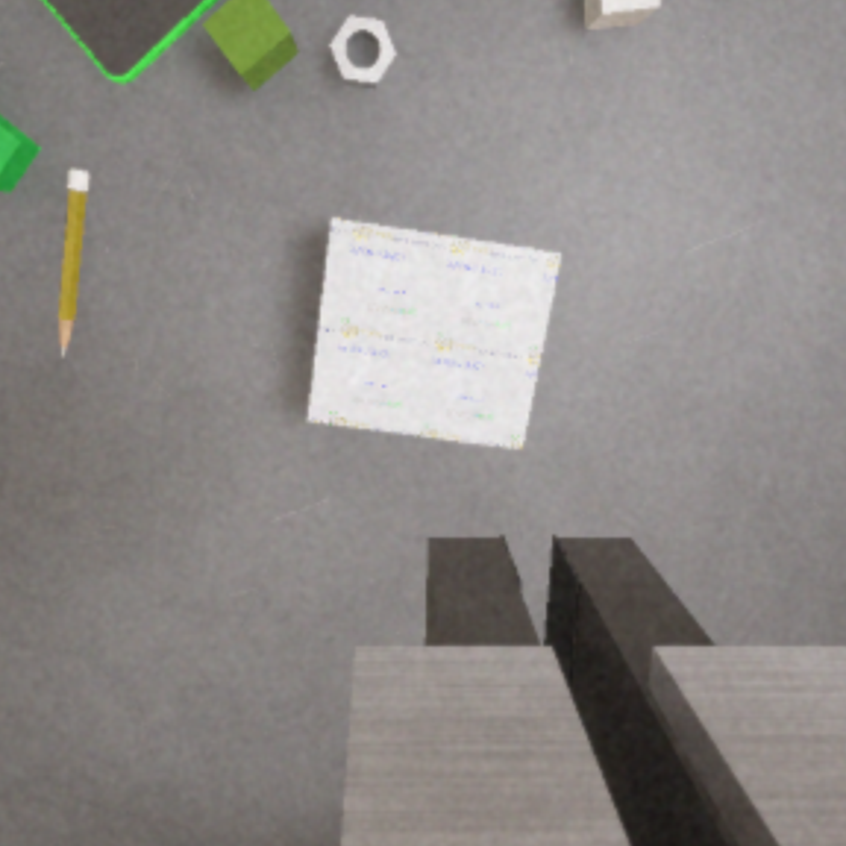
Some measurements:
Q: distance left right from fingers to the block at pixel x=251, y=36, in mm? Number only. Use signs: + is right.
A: -97
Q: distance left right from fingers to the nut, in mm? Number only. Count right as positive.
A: -30
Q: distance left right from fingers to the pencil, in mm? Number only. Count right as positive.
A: -218
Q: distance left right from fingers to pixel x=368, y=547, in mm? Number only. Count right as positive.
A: -39
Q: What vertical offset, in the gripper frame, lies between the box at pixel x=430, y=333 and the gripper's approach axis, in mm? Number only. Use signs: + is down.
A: -6
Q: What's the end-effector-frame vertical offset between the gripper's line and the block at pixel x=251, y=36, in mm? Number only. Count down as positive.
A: -163
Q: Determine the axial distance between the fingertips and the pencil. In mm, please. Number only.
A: 304
